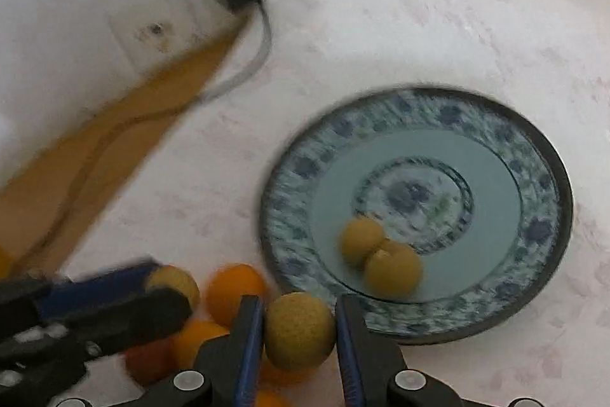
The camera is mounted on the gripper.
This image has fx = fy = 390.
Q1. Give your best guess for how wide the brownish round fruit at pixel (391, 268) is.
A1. 0.026 m

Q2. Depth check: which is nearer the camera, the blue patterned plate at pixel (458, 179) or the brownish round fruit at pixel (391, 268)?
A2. the brownish round fruit

